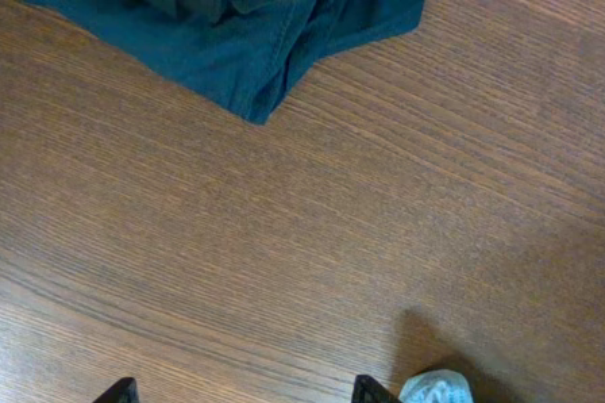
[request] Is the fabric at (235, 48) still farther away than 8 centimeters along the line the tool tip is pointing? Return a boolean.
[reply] true
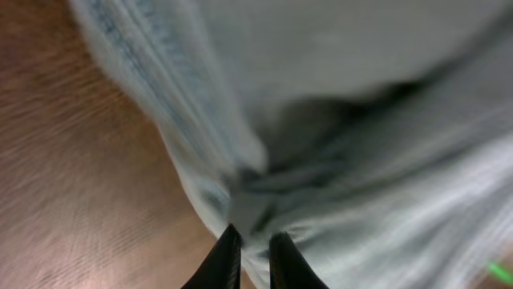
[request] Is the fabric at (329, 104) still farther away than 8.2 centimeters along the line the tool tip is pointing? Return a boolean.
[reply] false
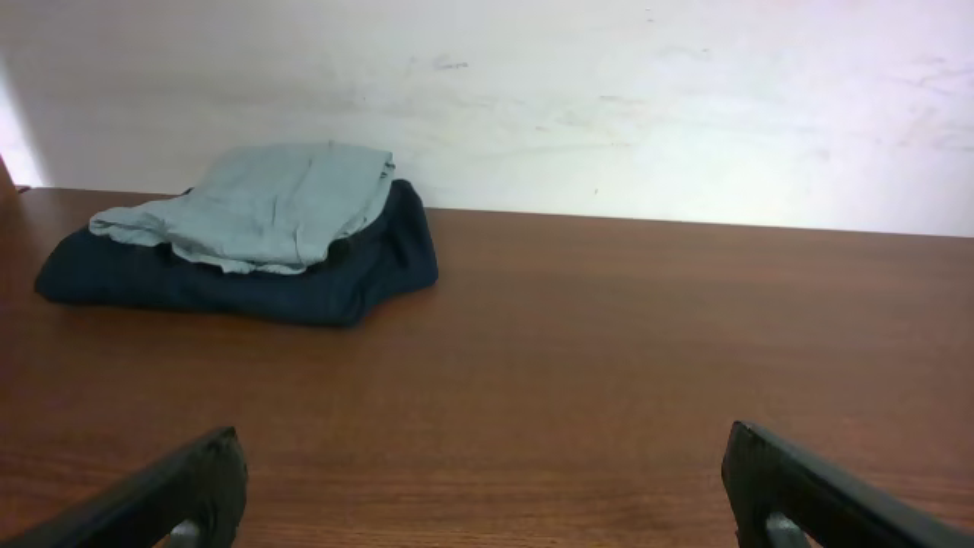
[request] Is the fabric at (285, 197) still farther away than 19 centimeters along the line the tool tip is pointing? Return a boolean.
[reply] true
